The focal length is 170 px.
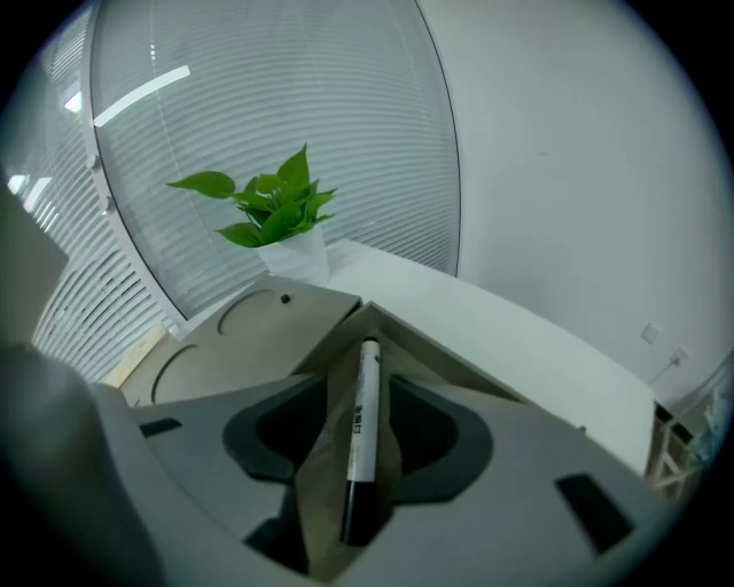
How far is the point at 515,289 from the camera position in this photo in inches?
25.93

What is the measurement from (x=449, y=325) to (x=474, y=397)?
12.0 cm

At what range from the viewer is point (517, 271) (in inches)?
24.47

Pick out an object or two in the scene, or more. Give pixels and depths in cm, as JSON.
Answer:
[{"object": "white marker pen", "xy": [361, 419], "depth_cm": 9.7}, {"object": "box", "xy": [335, 396], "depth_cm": 12.7}]

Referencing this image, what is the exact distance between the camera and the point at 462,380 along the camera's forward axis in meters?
0.10

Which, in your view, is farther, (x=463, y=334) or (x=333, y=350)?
(x=463, y=334)

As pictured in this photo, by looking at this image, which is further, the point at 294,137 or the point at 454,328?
the point at 294,137

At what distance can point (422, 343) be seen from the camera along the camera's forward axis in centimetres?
12.5

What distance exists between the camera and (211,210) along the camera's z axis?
280 mm

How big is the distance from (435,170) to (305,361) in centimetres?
73.4

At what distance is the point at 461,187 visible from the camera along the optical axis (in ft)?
2.11

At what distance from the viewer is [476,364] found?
132mm

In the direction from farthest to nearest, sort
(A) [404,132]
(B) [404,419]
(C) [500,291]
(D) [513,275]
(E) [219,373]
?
(C) [500,291] > (D) [513,275] > (A) [404,132] > (E) [219,373] > (B) [404,419]

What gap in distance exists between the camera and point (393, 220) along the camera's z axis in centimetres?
54.9

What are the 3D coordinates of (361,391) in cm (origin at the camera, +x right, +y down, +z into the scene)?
(-0.2, 7.1, 11.4)

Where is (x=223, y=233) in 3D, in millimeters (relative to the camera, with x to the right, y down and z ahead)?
(-200, -84, 199)

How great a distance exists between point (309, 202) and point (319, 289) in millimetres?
122

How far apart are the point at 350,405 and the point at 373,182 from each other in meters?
0.53
